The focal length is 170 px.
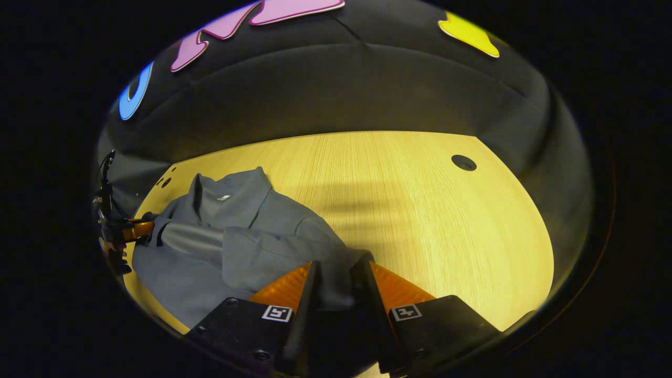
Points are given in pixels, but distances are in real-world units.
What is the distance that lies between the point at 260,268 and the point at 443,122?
1.535ft

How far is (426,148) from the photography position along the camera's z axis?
312 mm

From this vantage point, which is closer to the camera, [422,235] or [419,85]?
[422,235]

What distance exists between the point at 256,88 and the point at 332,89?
0.152 metres

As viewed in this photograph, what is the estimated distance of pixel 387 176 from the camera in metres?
0.266

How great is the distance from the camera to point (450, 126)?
31.9 centimetres

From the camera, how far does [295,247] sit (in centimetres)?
16.9

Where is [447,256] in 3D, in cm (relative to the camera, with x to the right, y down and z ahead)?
(13.1, 8.6, 15.4)

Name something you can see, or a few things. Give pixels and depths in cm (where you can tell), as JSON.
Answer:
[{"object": "crumpled grey garment", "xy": [231, 236]}, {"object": "pale wood-grain table", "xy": [420, 200], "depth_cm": 22.3}]

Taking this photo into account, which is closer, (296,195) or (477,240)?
(477,240)

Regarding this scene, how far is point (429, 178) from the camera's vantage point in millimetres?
253

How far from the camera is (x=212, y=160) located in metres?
0.377

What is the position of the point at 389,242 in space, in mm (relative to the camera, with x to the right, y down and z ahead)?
(62, 65, 183)

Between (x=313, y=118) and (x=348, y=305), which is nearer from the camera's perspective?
(x=348, y=305)

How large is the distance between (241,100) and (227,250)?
0.327 meters

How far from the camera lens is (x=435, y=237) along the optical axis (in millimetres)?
178

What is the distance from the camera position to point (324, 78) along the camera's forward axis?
0.776 feet

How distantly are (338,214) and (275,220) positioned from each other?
86mm
